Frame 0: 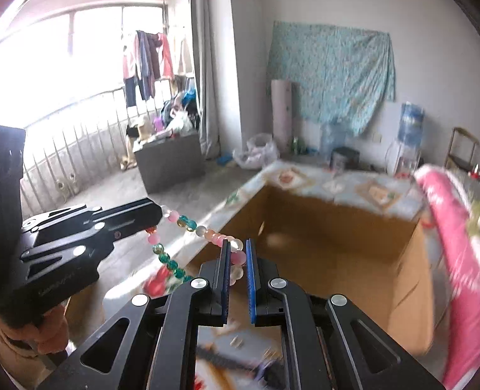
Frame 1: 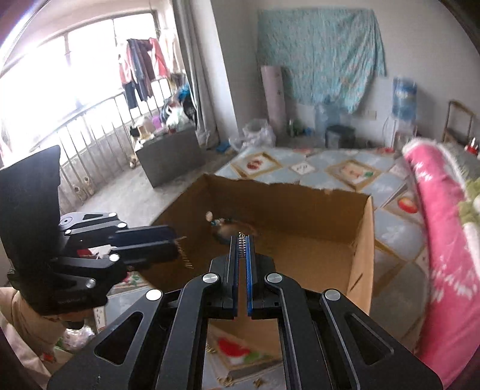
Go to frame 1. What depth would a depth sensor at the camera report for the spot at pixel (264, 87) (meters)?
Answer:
1.66
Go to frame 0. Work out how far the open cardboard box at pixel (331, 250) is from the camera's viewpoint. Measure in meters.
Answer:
0.31
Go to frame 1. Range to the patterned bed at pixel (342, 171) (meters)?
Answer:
0.45
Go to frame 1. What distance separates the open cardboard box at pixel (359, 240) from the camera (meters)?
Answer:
0.23
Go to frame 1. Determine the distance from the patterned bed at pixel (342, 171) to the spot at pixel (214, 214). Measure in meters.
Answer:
0.35
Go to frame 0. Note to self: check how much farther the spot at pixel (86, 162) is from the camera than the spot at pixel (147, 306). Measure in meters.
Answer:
1.74
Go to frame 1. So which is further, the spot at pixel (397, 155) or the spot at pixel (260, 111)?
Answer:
spot at pixel (260, 111)
